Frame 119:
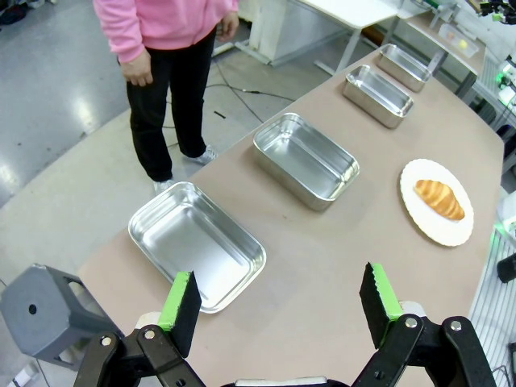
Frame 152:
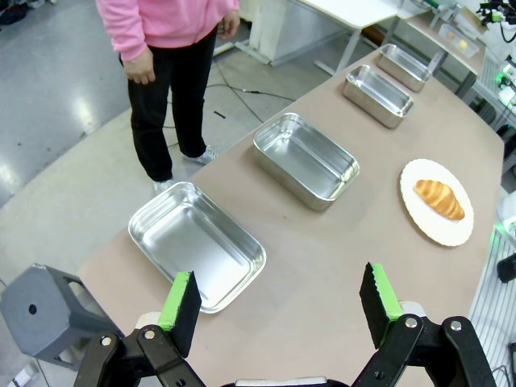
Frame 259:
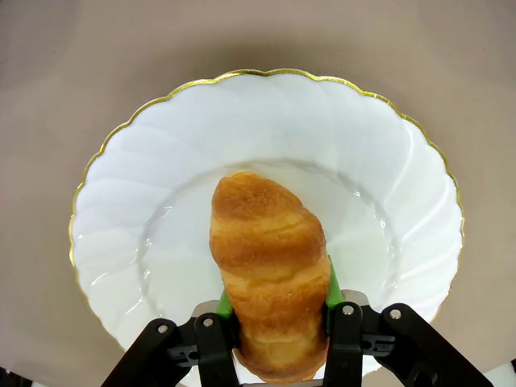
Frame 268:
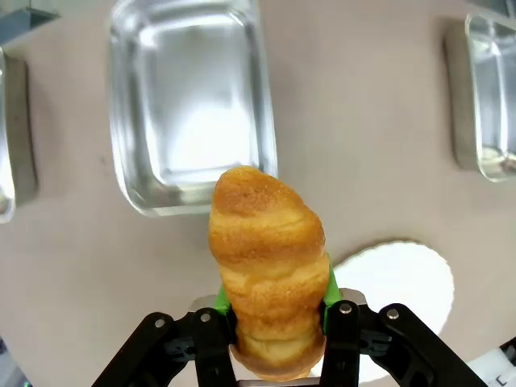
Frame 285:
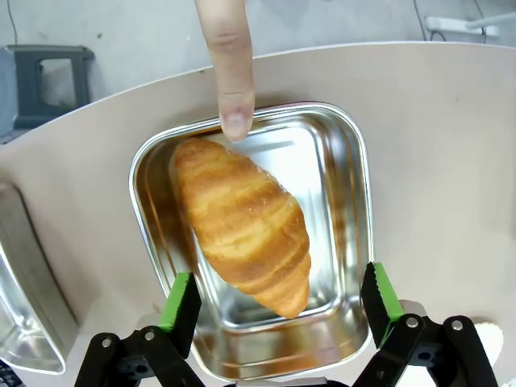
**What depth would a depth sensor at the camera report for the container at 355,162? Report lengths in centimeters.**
approx. 15.6 centimeters

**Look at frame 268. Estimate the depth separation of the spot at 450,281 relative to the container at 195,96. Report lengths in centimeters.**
approx. 5.5 centimeters

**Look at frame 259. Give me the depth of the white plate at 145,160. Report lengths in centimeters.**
approx. 12.1 centimeters

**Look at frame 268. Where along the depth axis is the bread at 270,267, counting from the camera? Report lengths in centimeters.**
approx. 10.4 centimeters

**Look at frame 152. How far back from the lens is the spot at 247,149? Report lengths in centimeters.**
approx. 56.2 centimeters

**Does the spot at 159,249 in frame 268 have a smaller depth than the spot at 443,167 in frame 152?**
yes

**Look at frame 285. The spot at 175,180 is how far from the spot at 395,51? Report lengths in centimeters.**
approx. 18.3 centimeters

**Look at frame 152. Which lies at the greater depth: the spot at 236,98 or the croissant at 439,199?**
the spot at 236,98

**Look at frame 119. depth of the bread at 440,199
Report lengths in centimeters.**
approx. 54.7 centimeters

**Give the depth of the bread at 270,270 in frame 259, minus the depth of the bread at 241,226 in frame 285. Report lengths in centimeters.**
-5.9 centimeters

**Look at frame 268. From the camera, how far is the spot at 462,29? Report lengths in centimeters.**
approx. 21.3 centimeters

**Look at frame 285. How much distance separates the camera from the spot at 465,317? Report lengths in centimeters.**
approx. 8.3 centimeters

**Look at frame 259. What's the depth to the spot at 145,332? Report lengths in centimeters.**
approx. 9.3 centimeters

